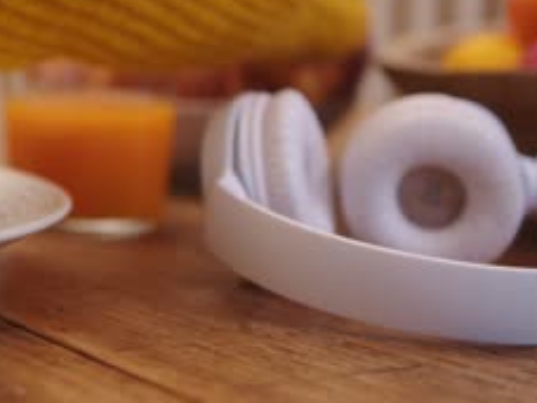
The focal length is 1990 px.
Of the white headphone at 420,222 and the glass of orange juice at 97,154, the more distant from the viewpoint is the glass of orange juice.
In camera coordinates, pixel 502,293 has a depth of 714 mm.
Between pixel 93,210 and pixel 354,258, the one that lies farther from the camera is pixel 93,210.
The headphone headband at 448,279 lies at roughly 715 mm from the camera.
